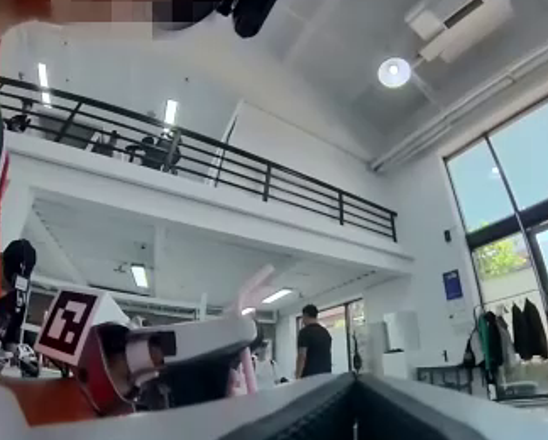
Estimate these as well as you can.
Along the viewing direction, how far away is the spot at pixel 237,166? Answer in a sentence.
The spot at pixel 237,166 sits about 3.82 metres away.
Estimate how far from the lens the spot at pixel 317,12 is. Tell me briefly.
3.57 metres.
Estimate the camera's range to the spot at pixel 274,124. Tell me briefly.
Estimated at 4.53 metres.
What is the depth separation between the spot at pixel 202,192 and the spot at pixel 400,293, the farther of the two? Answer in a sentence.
My estimate is 0.68 metres.
